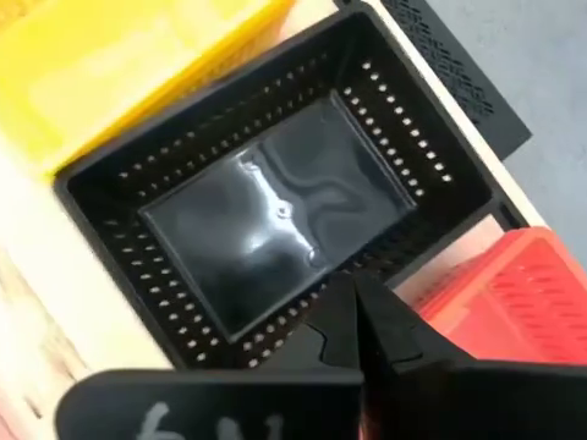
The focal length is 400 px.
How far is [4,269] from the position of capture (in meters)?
0.25

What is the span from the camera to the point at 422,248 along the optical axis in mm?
175

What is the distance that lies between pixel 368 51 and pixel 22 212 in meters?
0.23

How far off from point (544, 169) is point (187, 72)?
139.4cm

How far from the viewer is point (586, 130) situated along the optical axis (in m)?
1.30

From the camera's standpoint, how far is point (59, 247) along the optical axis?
25.7cm

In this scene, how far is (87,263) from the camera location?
257 millimetres

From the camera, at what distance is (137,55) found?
238 mm

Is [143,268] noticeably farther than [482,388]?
Yes

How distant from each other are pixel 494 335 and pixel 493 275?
0.284 feet

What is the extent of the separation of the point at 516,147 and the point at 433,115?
513mm

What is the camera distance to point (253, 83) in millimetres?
183

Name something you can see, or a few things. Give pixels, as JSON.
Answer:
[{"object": "black basket", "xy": [265, 209]}]

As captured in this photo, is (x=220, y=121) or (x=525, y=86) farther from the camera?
(x=525, y=86)

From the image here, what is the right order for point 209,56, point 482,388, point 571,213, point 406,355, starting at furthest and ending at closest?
point 571,213, point 209,56, point 406,355, point 482,388

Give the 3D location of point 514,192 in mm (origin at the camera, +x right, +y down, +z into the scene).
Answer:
(160, -20, 281)

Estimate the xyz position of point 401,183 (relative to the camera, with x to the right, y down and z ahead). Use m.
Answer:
(0.063, -0.021, 0.230)

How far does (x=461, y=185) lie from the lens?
18.9cm
